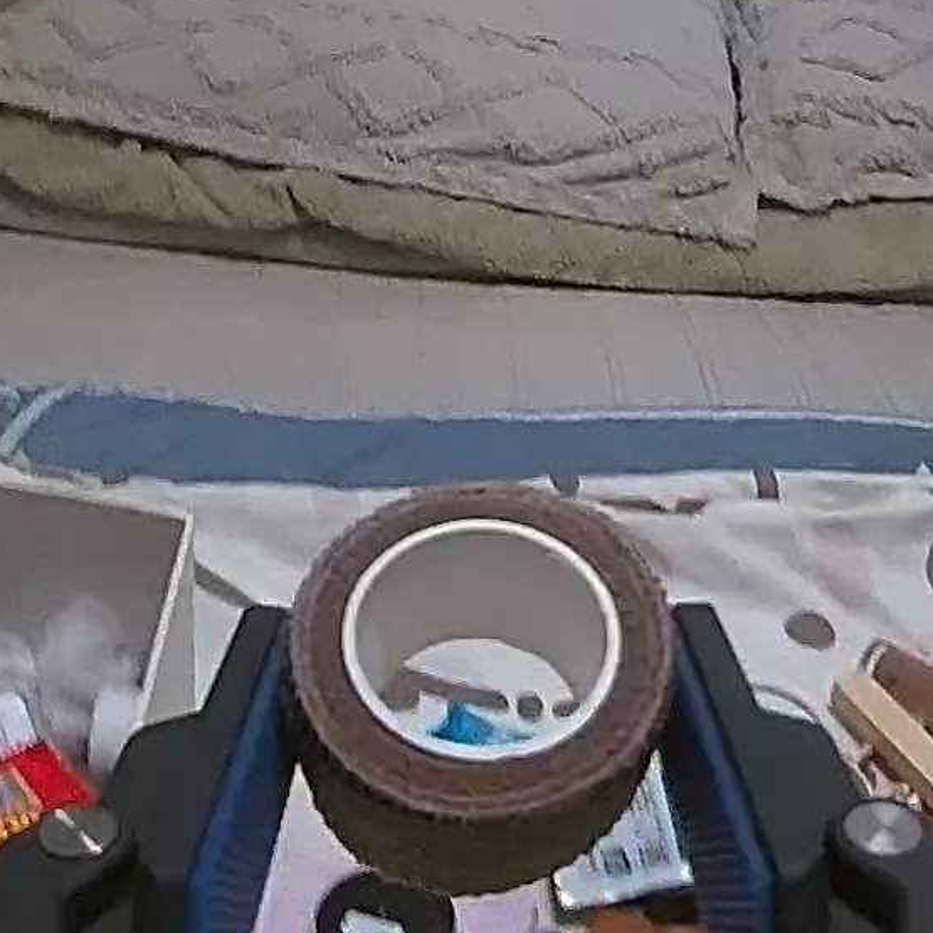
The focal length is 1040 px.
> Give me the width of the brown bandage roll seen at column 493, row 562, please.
1.4 inches.
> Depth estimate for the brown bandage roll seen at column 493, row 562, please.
4.4 inches.
